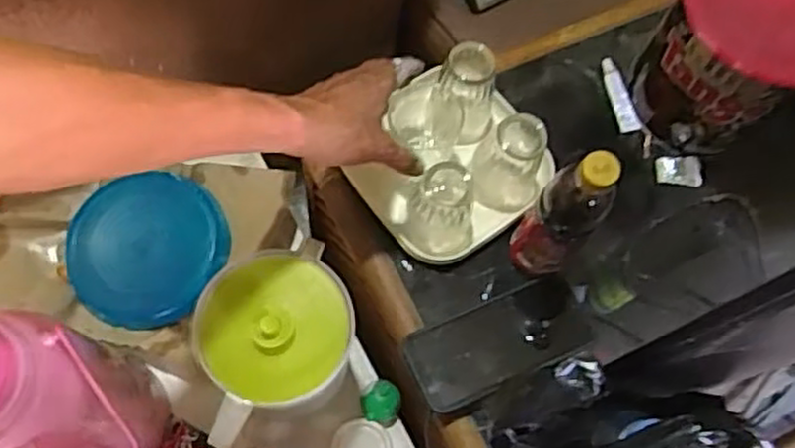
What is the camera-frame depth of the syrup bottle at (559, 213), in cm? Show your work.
Edges: (615, 154), (517, 268)
Physical size parallel to the image plane ≈ 13.0 cm
Apparent size = sqrt((615 - 517)^2 + (268 - 154)^2) = 150 px
Focal length ≈ 740 px
Distance from the camera = focal length * physical size / apparent size = 740 * 13.0 / 150 = 64.1 cm
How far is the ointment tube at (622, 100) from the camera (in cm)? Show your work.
Edges: (603, 58), (632, 132)
Physical size parallel to the image plane ≈ 8.7 cm
Apparent size = sqrt((632 - 603)^2 + (132 - 58)^2) = 79 px
Distance from the camera = focal length * physical size / apparent size = 740 * 8.7 / 79 = 81.5 cm
